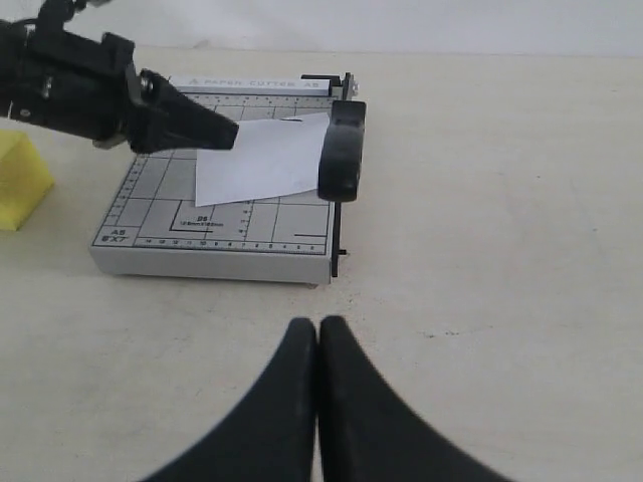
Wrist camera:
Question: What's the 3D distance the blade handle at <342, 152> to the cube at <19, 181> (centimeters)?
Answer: I get 32.1 cm.

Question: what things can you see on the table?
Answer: there's a paper cutter with a sheet of white paper on it, and part of a yellow object at the left edge.

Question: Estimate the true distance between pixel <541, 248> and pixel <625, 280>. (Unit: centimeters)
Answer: About 6.2 cm, straight-line.

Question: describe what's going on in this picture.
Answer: a black robot gripper reaches in from the upper left over a grey paper cutter holding a white sheet, with a blurry dark pointed shape at the bottom of the view.

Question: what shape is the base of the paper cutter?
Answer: it's a flat rectangular slab.

